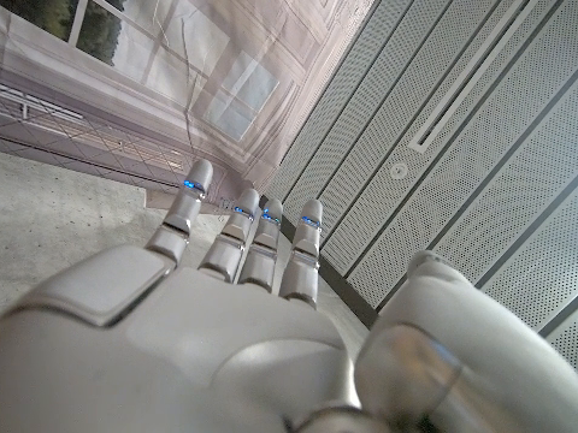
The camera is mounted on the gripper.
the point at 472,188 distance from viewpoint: 113 centimeters.
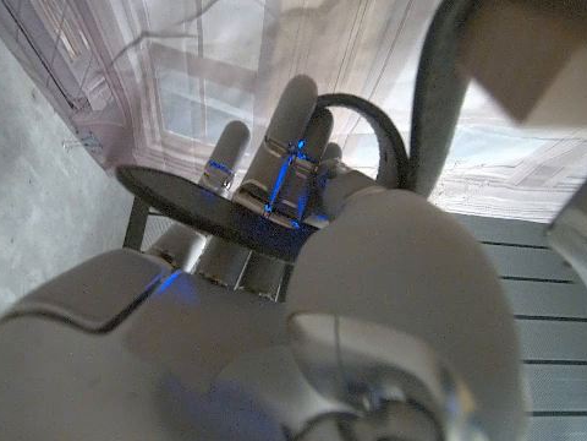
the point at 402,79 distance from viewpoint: 39 centimeters.
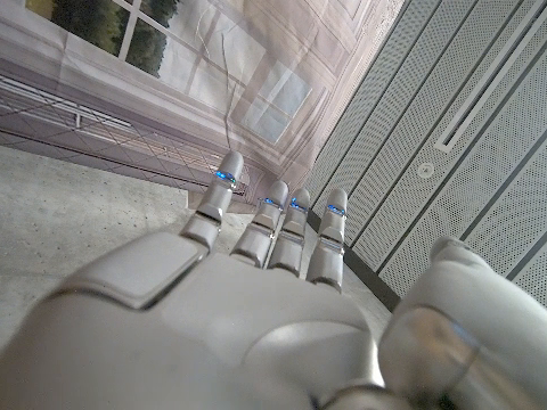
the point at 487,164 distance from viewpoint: 101 centimeters.
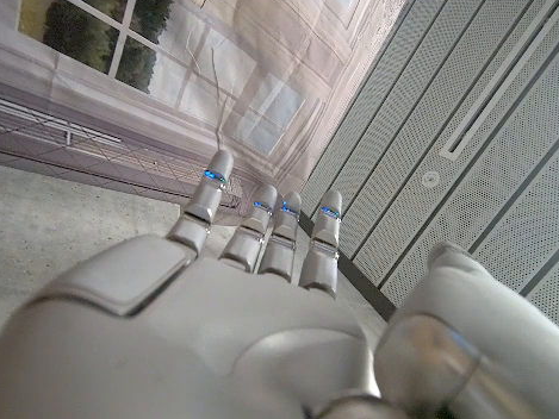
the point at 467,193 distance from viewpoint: 109 centimeters.
